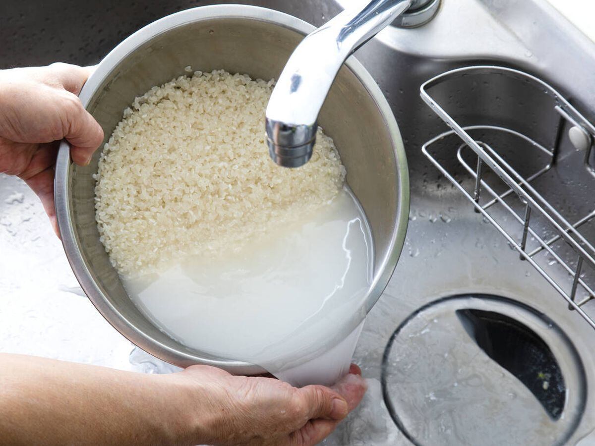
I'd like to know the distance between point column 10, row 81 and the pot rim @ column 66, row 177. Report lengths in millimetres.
The distance from point column 10, row 81 to the pot rim @ column 66, row 177 is 70mm.
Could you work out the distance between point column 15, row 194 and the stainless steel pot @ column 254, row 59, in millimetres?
The Euclidean distance from point column 15, row 194 to the stainless steel pot @ column 254, row 59 measures 272mm.
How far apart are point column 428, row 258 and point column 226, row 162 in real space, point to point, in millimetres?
Point column 226, row 162 lies at a distance from point column 428, row 258 of about 206mm.
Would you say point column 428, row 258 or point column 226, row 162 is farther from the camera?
Comparing point column 428, row 258 with point column 226, row 162, the object at greater depth is point column 428, row 258.
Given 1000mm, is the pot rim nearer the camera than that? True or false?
true
